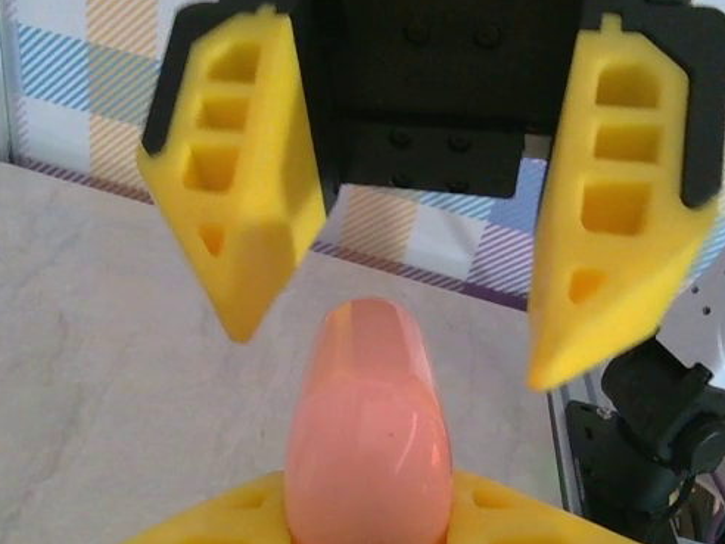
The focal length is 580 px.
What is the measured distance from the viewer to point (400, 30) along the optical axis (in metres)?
0.138

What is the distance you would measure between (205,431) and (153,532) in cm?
39.6

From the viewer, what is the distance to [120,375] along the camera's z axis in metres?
0.470

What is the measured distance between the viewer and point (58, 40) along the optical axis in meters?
0.711

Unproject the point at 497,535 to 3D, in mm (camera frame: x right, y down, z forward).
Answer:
(16, 31, 66)

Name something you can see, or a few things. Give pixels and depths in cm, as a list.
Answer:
- salmon case (366, 465): 6.2 cm

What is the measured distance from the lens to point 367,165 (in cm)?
16.8

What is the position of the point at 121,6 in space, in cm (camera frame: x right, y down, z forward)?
(-28.2, -31.0, 68.2)

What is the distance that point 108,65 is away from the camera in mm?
716

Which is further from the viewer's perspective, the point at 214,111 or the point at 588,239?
the point at 214,111

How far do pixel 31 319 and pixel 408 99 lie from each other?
47.1 centimetres

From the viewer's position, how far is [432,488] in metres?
0.064

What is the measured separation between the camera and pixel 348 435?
2.48 inches

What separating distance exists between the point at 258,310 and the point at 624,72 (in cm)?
8.0

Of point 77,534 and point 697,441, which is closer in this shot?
point 77,534

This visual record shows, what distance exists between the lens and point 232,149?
0.109 m

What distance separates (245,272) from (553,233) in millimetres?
54

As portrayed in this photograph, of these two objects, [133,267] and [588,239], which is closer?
[588,239]
